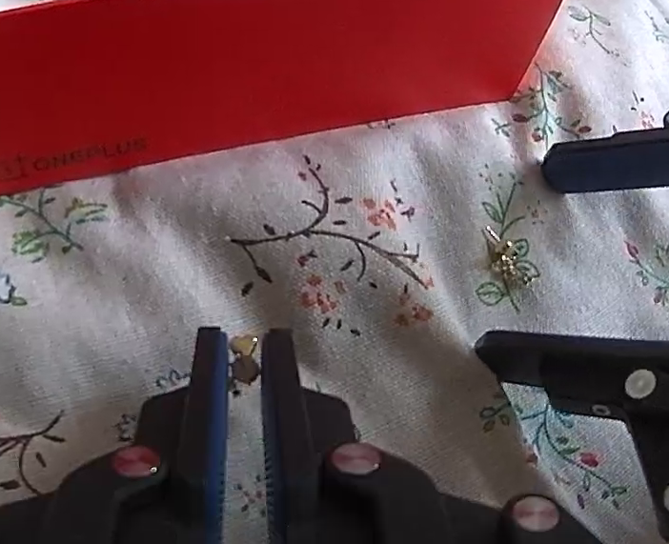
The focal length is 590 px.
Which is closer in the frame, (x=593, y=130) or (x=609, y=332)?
(x=609, y=332)

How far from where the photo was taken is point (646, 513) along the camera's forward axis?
13.5cm

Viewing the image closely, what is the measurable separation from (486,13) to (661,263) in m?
0.102

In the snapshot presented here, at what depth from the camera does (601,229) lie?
179mm

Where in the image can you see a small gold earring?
(245, 350)

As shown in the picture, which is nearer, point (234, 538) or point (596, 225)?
point (234, 538)

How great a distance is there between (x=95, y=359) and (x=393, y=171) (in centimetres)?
9.5

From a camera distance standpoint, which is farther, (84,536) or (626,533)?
(626,533)

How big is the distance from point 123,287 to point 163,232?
0.058 feet

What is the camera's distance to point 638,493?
137mm

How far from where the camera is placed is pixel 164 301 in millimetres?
133

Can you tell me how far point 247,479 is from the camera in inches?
4.79

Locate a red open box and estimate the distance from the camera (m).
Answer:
(248,69), 0.135 m

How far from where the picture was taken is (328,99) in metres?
0.157

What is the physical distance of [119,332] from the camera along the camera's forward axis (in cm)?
12.7

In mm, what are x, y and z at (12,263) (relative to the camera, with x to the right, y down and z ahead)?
(-77, -1, 126)

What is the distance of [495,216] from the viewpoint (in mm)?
169

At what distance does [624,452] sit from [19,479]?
5.91 inches

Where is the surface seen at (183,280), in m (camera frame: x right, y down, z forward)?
(-0.036, 0.002, 0.137)
